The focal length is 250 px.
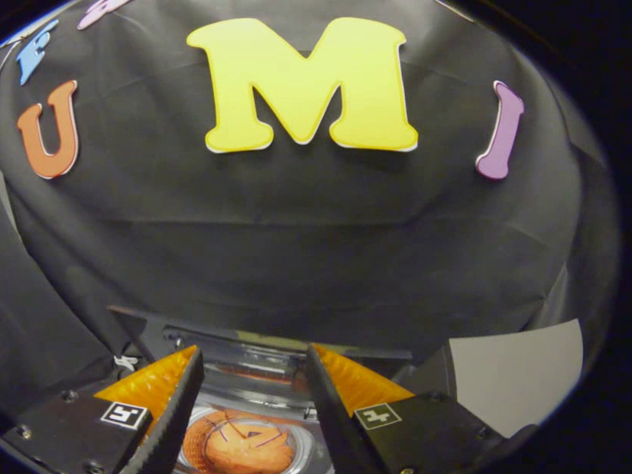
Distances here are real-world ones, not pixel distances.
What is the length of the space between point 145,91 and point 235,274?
0.536 m

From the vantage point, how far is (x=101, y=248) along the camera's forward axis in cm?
51.6

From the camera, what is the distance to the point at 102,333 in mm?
703

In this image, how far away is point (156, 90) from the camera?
0.308 meters

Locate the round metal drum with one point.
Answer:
[299, 452]

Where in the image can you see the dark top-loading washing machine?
(254, 403)

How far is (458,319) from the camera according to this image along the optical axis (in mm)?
747

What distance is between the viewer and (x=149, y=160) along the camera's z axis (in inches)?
15.46

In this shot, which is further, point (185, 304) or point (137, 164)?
point (185, 304)

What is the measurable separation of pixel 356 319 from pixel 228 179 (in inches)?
22.96

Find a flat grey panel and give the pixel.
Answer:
(516, 373)

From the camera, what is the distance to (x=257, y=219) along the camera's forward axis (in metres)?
0.491

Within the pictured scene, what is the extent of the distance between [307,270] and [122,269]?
0.559m

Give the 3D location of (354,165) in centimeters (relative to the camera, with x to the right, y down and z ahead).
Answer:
(7.6, -14.8, 42.9)

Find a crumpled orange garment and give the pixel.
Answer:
(239,449)

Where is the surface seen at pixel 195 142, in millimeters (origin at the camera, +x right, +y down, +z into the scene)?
(-210, -206, 383)

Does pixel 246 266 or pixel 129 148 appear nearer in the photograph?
pixel 129 148

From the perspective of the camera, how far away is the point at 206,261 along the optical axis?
55.9 centimetres

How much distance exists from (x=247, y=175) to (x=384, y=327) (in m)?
0.680

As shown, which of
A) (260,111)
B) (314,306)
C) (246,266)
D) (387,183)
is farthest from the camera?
(314,306)

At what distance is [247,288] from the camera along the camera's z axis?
2.025 feet
